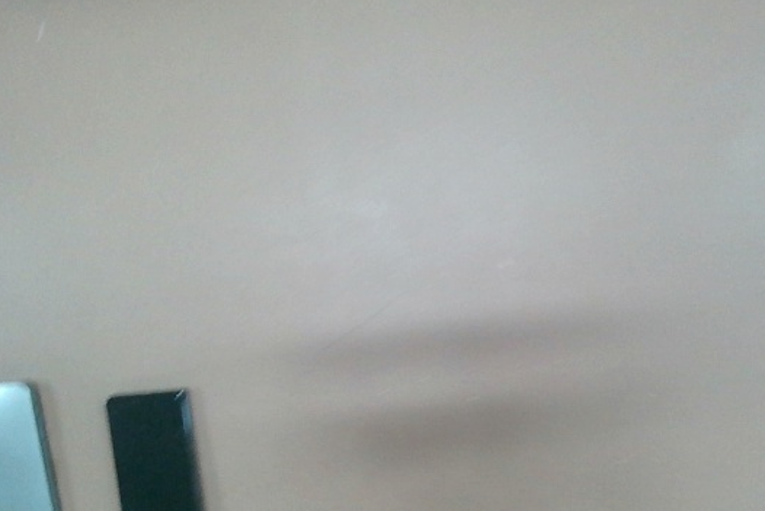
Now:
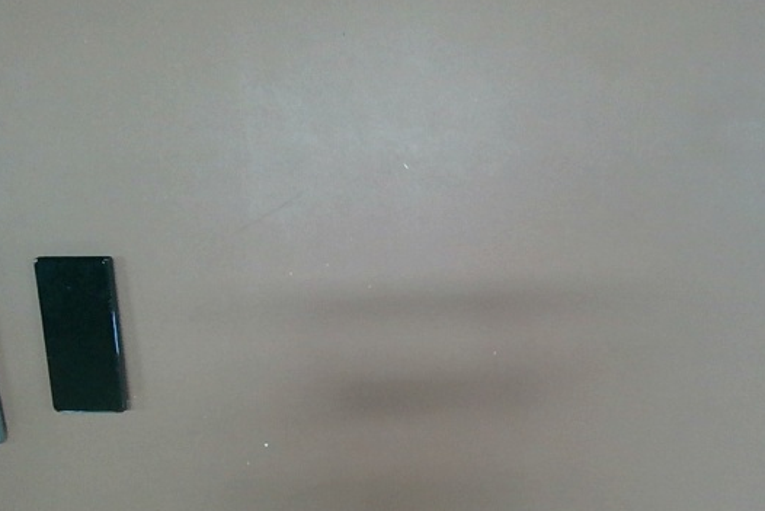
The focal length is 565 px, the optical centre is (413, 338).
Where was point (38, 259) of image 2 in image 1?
[110, 399]
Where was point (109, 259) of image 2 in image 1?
[185, 392]
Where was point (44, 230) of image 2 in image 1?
[115, 367]
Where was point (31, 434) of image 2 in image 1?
out of view
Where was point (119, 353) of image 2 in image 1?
[197, 488]
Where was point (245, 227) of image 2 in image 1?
[330, 345]
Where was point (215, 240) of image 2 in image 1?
[299, 362]
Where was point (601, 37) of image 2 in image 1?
[708, 105]
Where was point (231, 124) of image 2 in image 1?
[311, 236]
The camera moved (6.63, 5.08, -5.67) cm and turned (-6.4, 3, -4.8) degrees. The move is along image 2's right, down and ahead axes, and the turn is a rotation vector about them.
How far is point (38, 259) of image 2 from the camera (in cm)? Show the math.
In image 1: (110, 399)
Lens distortion: small
Without the rotation = (110, 399) rotated by (6.4, -3, 4.8) degrees = (70, 309)
Shift in y = 309 - 259 = 50 px
Pixels from centre = 309 - 338 = -29 px
Depth = (focal length * move down - pixels from centre * move ahead) / shift = (565 * 5.08 - (-29) * (-5.67)) / 50 = (2870.2 - 164.43) / 50 = 2705.77 / 50 = 54.1 cm
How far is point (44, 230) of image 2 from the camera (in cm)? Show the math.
In image 1: (115, 367)
Lens distortion: small
Without the rotation = (115, 367) rotated by (6.4, -3, 4.8) degrees = (76, 277)
Shift in y = 277 - 230 = 47 px
Pixels from centre = 277 - 338 = -61 px
Depth = (focal length * move down - pixels from centre * move ahead) / shift = (565 * 5.08 - (-61) * (-5.67)) / 47 = (2870.2 - 345.87) / 47 = 2524.33 / 47 = 53.7 cm
